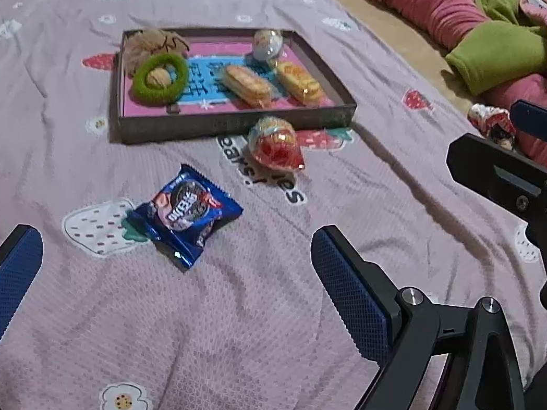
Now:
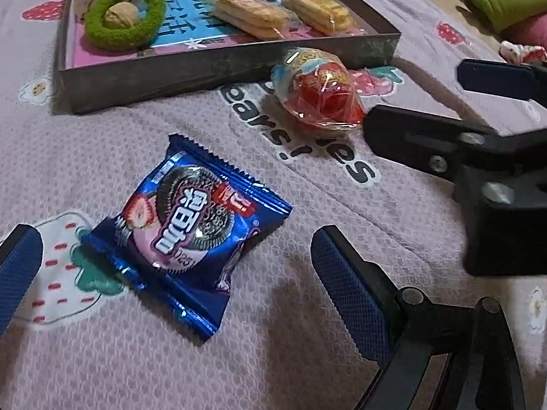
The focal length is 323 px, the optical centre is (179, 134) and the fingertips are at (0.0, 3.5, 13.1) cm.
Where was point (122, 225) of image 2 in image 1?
[152, 206]
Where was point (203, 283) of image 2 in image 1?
[189, 240]
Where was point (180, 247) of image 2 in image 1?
[180, 219]
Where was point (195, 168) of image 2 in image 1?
[193, 182]
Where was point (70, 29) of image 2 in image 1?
[121, 83]
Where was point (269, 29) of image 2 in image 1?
[256, 100]
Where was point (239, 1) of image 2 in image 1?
[239, 76]
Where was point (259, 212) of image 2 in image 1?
[223, 208]
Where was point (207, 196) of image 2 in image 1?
[197, 197]
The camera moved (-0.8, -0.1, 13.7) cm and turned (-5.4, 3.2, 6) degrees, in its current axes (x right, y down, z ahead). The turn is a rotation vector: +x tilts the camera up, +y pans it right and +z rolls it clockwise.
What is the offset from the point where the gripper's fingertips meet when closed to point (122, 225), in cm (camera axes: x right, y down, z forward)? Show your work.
Match in image 1: (152, 206)
Lens distortion: small
Without the rotation = (152, 206) rotated by (5.4, -3.2, -6) degrees = (140, 178)
Parallax in y = 178 - 225 = -47 px
Pixels from centre = 178 - 134 = 44 px
Depth = (focal length · move down - pixels from centre · move ahead) / parallax = (323 · (-0.1) - 44 · 13.7) / (-47) = (-32.3 - 602.8) / (-47) = -635.1 / (-47) = 13.5 cm
Right of the camera ≈ -2.5 cm
Down from the camera ≈ 3.9 cm
From the fingertips = (right, down, depth) - fingertips = (-2.5, 3.9, 13.5) - (0.0, 3.5, 13.1) = (-2.5, 0.4, 0.4) cm
Would closing now pinch that exact spot? maybe
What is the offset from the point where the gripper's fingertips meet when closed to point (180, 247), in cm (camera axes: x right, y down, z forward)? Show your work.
Match in image 1: (180, 219)
Lens distortion: small
Without the rotation = (180, 219) rotated by (5.4, -3.2, -6) degrees = (169, 188)
Parallax in y = 188 - 247 = -59 px
Pixels from centre = 188 - 134 = 54 px
Depth = (focal length · move down - pixels from centre · move ahead) / parallax = (323 · (-0.1) - 54 · 13.7) / (-59) = (-32.3 - 739.8) / (-59) = -772.1 / (-59) = 13.1 cm
Right of the camera ≈ 0.1 cm
Down from the camera ≈ 4.8 cm
From the fingertips = (right, down, depth) - fingertips = (0.1, 4.8, 13.1) - (0.0, 3.5, 13.1) = (0.1, 1.3, 0.0) cm
Would closing now pinch that exact spot? maybe
